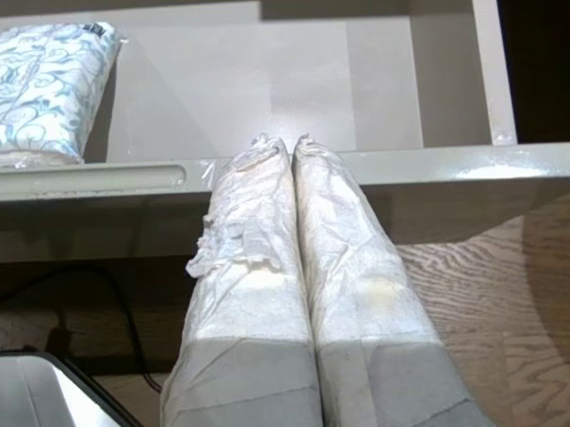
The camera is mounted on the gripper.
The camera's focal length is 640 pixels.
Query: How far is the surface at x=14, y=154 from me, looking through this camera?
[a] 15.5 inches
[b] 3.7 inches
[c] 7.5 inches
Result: a
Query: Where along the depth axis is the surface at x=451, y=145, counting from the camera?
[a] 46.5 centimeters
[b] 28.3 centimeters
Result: a
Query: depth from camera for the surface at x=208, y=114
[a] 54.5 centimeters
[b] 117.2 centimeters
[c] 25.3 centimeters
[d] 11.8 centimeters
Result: a
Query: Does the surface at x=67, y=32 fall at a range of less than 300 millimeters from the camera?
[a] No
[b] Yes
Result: a
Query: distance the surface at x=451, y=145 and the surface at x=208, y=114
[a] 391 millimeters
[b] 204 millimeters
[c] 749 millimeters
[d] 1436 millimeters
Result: b
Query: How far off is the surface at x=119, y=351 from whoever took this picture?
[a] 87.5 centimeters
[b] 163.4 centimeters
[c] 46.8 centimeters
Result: a
